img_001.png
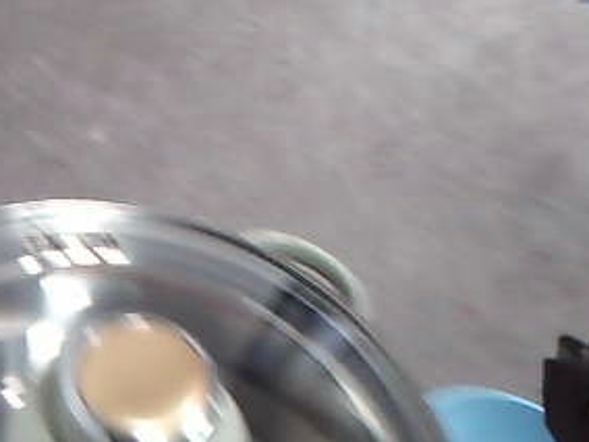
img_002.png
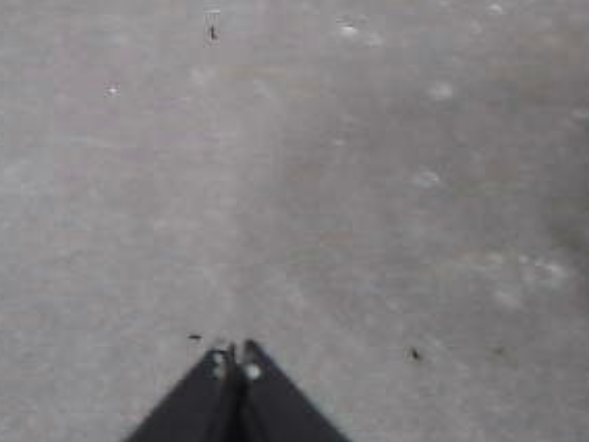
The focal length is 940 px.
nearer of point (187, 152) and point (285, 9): Point (187, 152).
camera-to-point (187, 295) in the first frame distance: 0.388 m.
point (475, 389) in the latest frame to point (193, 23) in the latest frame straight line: 0.285 m.
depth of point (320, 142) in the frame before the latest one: 0.679 m.
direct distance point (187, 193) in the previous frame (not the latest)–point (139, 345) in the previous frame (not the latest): 0.334 m.
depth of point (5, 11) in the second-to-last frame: 0.695 m.
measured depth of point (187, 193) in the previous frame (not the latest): 0.605 m.
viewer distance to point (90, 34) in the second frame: 0.486 m.
